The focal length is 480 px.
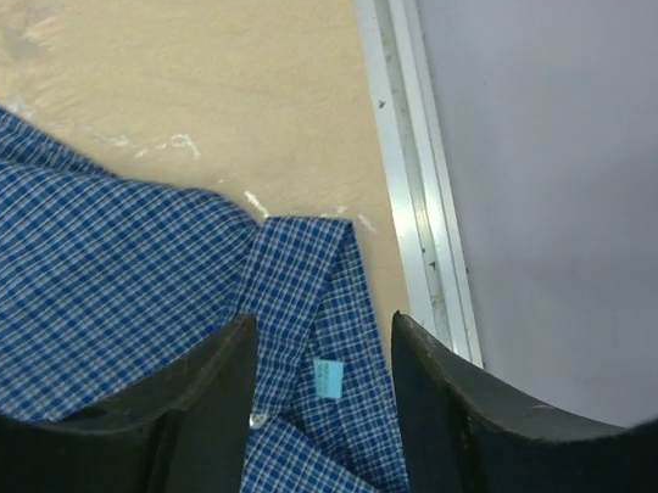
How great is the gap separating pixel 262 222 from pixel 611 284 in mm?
174

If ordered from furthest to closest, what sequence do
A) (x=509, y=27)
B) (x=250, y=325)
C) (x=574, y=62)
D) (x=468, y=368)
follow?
(x=509, y=27)
(x=574, y=62)
(x=250, y=325)
(x=468, y=368)

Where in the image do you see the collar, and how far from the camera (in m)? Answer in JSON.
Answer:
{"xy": [304, 274], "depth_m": 0.249}

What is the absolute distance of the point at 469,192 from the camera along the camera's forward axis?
0.32 meters

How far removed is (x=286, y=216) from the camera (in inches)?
10.63

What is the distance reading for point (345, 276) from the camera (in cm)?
26.0

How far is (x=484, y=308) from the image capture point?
31.9 cm

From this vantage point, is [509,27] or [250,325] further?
[509,27]

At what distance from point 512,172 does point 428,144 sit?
6.1 centimetres

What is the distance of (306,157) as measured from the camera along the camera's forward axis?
0.27 metres

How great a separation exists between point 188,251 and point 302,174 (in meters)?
0.08

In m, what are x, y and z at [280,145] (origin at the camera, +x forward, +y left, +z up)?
(0.272, 0.027, 0.056)

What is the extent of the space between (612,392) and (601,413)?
0.051 feet

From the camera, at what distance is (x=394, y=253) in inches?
10.92

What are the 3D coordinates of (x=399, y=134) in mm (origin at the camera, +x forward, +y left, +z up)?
(300, -43, 69)

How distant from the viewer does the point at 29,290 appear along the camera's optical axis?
0.24 m

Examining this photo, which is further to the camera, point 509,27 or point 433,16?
point 433,16

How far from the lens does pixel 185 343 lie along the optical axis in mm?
253
